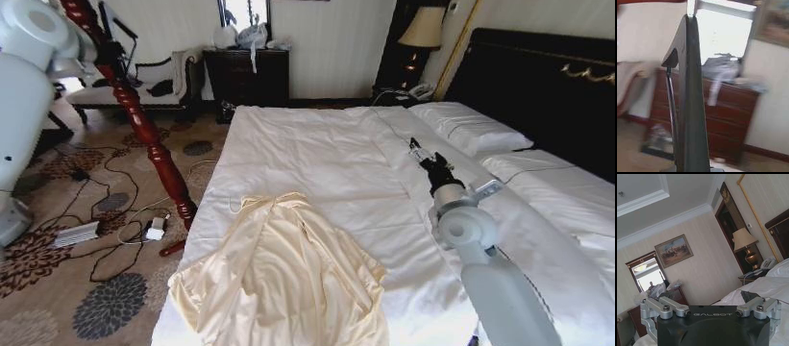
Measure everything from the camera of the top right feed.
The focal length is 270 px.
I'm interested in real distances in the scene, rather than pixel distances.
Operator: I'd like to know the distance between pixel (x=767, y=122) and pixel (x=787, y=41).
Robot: About 101.1 cm.
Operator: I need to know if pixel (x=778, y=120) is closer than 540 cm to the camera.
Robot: Yep
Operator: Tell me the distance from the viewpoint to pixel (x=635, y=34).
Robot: Roughly 335.4 cm.
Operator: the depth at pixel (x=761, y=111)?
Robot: Looks like 344.4 cm.
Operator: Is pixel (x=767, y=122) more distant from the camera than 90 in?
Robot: Yep
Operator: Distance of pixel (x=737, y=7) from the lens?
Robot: It's 320.2 cm away.
